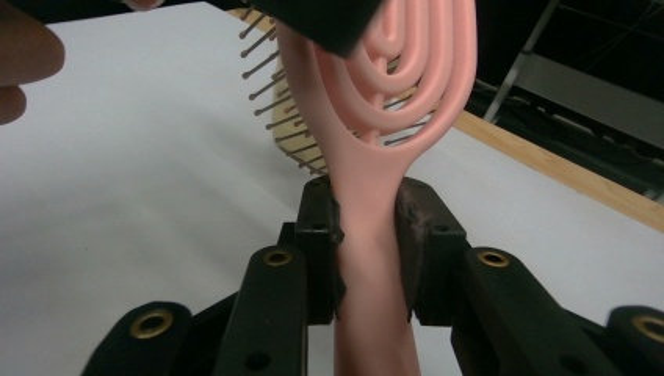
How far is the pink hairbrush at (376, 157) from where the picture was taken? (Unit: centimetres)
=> About 9.1 cm from the camera.
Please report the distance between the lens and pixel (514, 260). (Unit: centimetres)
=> I'd say 7.2 cm.
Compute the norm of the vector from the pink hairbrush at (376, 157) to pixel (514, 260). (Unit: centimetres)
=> My estimate is 4.1 cm.
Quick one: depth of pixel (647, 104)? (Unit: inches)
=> Maybe 49.8 in.
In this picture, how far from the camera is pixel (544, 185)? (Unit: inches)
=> It's roughly 13.6 in from the lens.
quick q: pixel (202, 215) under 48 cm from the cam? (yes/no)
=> yes
